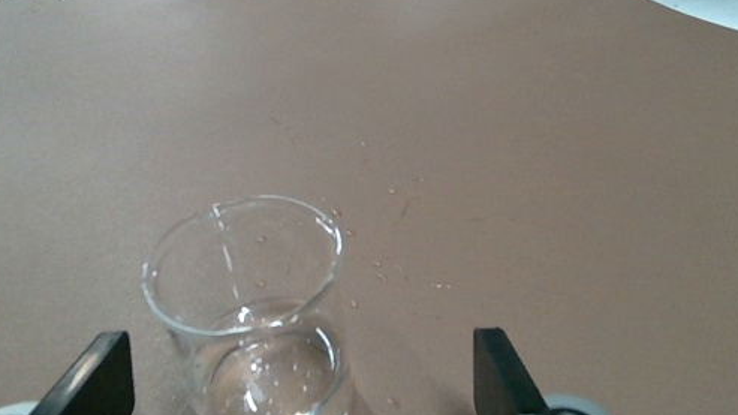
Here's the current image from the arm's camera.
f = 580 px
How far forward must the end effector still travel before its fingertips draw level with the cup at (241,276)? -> 0.053 m
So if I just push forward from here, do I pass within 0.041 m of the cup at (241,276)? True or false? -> true
